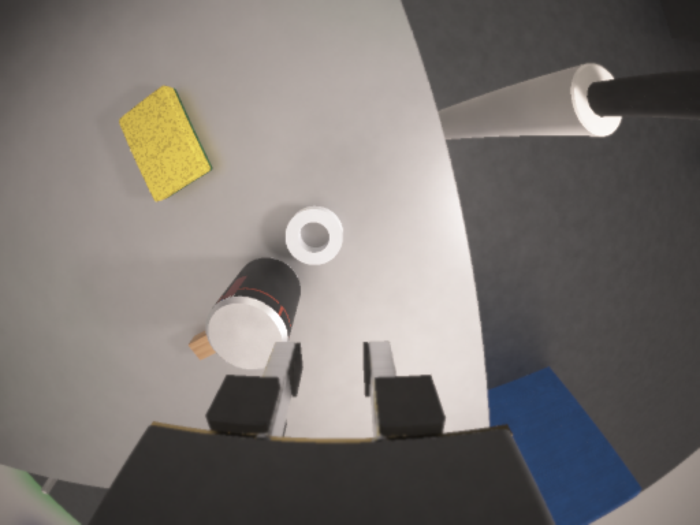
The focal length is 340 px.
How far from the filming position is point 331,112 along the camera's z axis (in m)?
0.31

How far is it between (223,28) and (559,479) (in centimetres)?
160.5

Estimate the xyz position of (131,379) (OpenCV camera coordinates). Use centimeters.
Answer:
(-33.6, 18.0, 42.0)

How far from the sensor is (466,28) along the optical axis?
1023 mm

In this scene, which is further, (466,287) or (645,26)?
(645,26)

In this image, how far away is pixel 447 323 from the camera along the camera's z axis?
0.39 meters

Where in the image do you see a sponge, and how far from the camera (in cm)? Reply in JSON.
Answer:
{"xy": [164, 144], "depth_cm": 29.1}

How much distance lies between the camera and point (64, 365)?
41.6 cm

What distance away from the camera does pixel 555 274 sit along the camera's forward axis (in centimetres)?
136.5

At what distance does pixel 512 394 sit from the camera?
1474 mm

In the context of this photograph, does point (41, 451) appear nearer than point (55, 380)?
No

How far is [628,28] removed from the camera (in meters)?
0.95

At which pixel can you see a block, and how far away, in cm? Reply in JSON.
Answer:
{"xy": [201, 346], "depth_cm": 37.4}

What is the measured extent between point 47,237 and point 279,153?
1.218ft

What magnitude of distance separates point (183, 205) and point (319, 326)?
0.687 feet

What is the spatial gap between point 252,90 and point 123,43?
0.19 m

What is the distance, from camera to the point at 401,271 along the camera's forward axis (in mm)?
370

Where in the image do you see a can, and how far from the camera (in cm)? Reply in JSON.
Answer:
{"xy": [254, 313], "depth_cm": 26.2}

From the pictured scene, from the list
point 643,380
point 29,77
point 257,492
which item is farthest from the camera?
point 643,380

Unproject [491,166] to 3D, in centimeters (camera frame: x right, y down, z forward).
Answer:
(55.7, -38.0, 120.6)
